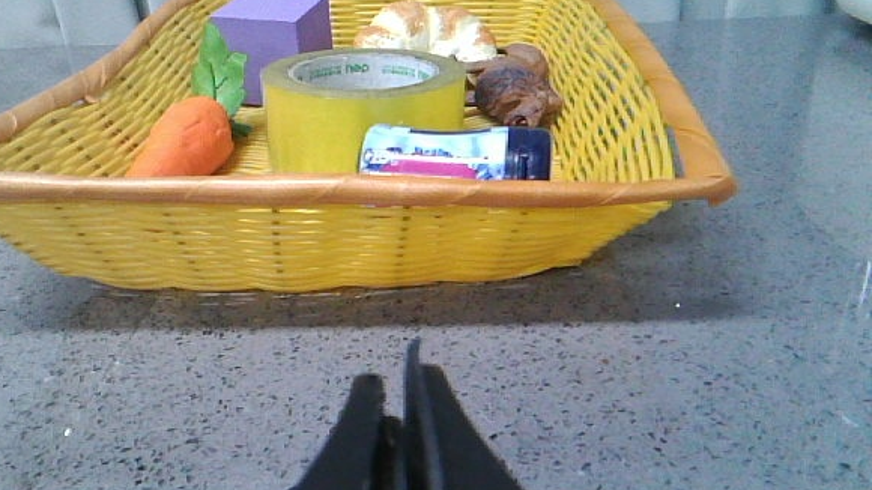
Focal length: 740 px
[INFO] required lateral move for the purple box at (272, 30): left
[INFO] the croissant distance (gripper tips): 40.5 cm
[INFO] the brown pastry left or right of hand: right
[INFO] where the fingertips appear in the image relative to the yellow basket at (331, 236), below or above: below
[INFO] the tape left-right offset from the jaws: left: 1.6 cm
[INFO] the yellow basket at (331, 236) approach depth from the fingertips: 14.8 cm
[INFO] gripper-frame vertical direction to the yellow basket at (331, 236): down
